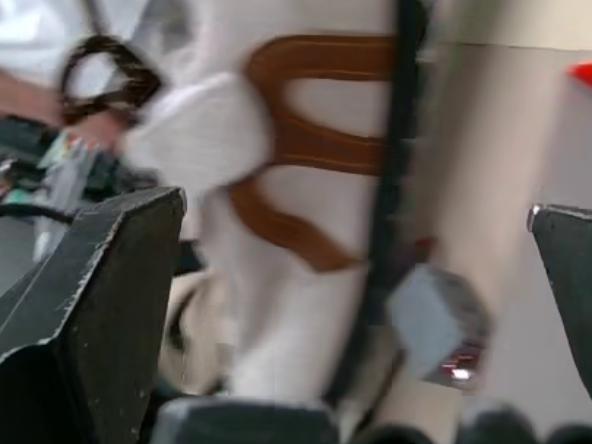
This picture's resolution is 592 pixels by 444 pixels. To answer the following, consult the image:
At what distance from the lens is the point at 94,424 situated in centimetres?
6.6

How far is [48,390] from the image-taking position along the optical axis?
2.43 inches

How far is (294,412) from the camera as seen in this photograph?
52 mm

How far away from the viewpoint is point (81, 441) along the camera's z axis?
6.5 cm

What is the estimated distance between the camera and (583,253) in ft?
0.281

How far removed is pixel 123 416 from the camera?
74 mm

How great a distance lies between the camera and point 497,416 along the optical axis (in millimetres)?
51

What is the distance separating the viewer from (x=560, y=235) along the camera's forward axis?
9.3cm

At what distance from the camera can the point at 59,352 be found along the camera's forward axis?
0.060 meters
